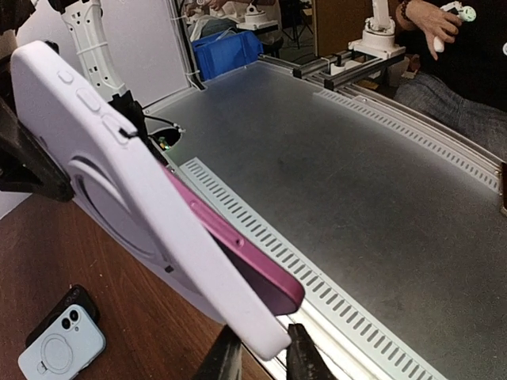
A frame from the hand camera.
the phone case at pixel (73, 340) forward separation from the gripper tips along the approach axis: 9.1 centimeters
Up or down in image to aim the jaws at the phone case at pixel (73, 340): down
the phone case at pixel (73, 340) left/right from fingers: left: 24.8 centimeters
gripper lateral delta to the black phone at pixel (76, 296): left: 27.2 centimeters
TCP to the black phone at pixel (76, 296) along tool axis: 15.6 centimeters
